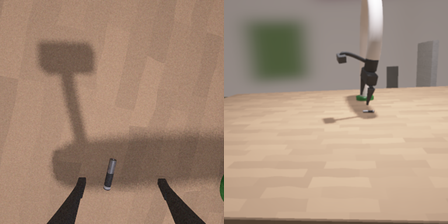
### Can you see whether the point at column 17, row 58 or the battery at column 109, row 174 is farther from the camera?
The battery at column 109, row 174

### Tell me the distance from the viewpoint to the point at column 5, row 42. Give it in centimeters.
~16.6cm

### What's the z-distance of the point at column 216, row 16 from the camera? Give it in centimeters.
~24.4cm

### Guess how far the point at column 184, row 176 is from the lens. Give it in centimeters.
~25.1cm

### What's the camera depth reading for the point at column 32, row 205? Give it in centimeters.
~18.8cm

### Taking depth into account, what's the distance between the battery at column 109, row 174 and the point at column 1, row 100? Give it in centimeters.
~17.0cm

